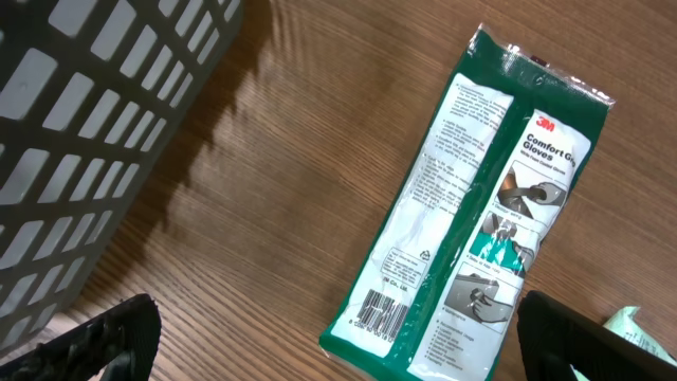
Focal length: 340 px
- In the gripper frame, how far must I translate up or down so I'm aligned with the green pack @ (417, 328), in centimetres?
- Down by 15 centimetres
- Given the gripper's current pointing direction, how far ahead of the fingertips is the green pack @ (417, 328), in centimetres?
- 13 centimetres
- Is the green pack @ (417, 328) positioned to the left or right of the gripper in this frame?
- Right
